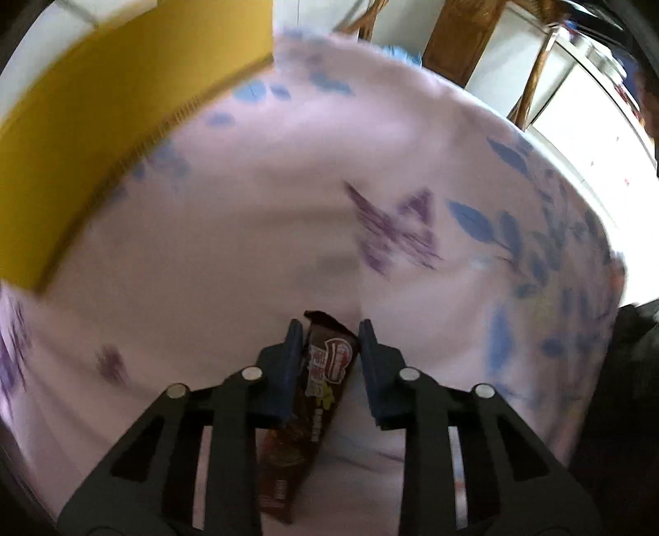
What's the depth of the spot at [203, 69] in this frame (cm)? Round it.
13 centimetres
For the spot at [370, 63] and the brown chocolate bar at pixel [318, 379], which is farther from the camera?
the spot at [370, 63]
Which is farther from the spot the photo was taken from, the spot at [181, 395] or the spot at [321, 420]?
the spot at [321, 420]
Let me know the depth of the spot at [370, 443]. (in cm) Round it.
10 centimetres
